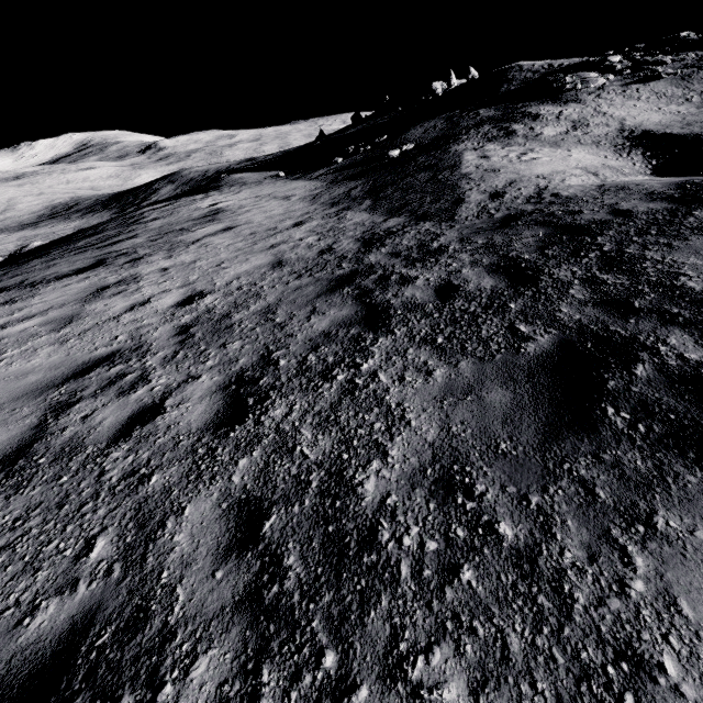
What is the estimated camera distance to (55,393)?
4344 millimetres

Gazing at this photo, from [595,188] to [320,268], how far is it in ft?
20.9

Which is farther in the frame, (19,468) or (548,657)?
(19,468)

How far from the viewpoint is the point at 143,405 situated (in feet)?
12.7

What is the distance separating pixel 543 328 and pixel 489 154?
14.2 m

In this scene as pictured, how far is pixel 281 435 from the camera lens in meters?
3.06

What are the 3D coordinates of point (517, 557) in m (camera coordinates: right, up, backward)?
(0.88, -1.10, -1.87)

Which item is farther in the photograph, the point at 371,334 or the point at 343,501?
the point at 371,334

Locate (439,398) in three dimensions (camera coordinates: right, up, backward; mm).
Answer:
(778, -411, -3092)

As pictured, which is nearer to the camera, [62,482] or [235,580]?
[235,580]

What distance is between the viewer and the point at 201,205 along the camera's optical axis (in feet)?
61.4

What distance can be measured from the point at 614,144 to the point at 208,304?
17973 millimetres

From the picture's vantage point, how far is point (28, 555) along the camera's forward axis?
7.96 feet

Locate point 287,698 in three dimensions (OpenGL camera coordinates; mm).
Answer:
(-285, -1538, -1560)

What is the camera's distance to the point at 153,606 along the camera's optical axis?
6.54 feet

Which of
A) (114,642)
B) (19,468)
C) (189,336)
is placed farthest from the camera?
(189,336)

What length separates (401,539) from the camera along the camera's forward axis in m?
2.08

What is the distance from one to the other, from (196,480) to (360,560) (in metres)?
1.50

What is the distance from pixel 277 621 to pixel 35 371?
205 inches

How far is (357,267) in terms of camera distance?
6.77m

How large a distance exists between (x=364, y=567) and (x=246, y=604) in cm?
67

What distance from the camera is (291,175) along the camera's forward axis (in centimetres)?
2772

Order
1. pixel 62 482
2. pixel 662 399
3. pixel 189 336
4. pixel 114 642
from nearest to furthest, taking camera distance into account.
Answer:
pixel 114 642 < pixel 662 399 < pixel 62 482 < pixel 189 336
